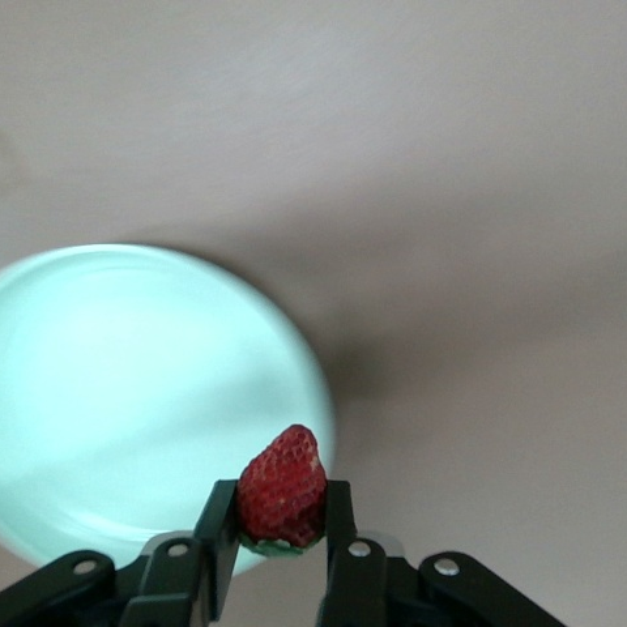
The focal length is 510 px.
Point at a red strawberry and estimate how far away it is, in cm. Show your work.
Location: (280, 493)
Endpoints: (278, 540), (284, 430)
Apparent span = √((284 − 278)² + (540 − 430)²) = 110 px
Actual span ≈ 3.3 cm
Depth = focal length × actual span / apparent span = 510 × 3.3 / 110 = 15.3 cm
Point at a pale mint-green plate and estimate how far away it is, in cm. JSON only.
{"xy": [106, 379], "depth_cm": 27.1}
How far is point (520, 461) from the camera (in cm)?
29.1
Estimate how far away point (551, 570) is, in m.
0.313
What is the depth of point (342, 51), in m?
0.230
